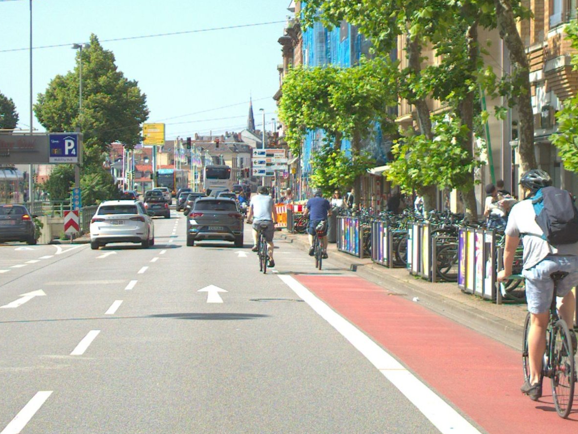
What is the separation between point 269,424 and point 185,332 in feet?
25.4

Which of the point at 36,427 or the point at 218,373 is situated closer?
the point at 36,427

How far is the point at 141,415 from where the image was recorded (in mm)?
11653

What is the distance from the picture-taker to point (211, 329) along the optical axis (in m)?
19.3

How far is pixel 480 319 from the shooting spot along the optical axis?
21853mm

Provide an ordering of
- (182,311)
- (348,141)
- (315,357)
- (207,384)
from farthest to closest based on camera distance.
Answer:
(348,141)
(182,311)
(315,357)
(207,384)

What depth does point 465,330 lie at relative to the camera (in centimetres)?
2000

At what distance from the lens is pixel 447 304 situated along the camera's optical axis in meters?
24.8

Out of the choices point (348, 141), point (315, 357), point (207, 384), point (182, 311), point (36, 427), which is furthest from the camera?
point (348, 141)

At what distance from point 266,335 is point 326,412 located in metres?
6.75

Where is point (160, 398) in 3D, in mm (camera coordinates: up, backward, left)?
(-1360, -12672, 967)

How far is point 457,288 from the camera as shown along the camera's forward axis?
27098 mm

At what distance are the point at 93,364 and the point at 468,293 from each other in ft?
36.8

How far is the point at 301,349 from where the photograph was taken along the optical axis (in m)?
17.0

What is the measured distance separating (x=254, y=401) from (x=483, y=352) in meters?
5.20

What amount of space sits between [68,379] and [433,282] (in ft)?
50.3

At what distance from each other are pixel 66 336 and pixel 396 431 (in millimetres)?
8106

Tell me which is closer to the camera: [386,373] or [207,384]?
[207,384]

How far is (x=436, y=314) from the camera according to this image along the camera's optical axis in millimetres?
23177

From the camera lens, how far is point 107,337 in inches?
728

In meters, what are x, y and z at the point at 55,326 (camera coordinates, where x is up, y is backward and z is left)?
(-1.32, -20.35, 2.84)

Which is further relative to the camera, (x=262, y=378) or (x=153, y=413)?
(x=262, y=378)

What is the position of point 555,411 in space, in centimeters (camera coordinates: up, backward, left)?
(-142, -1240, -196)
